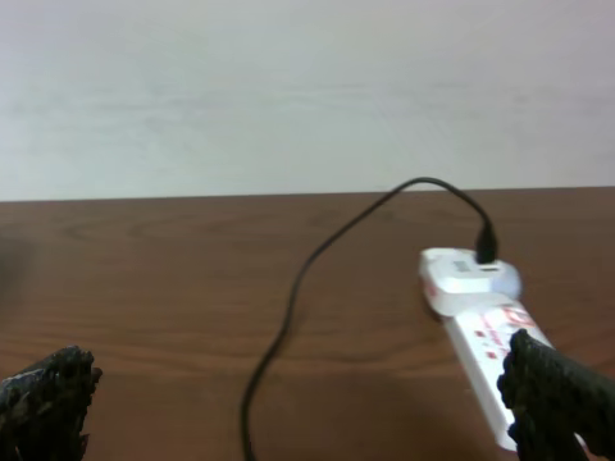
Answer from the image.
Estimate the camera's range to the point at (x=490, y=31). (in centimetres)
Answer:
Roughly 52.9 centimeters
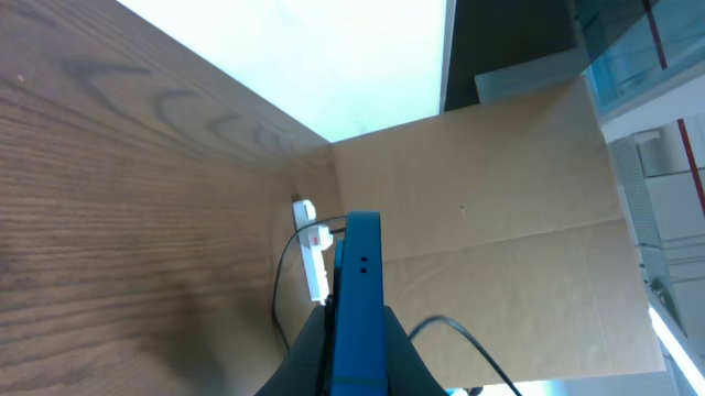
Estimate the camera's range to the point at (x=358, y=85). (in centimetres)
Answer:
Roughly 74.6 centimeters
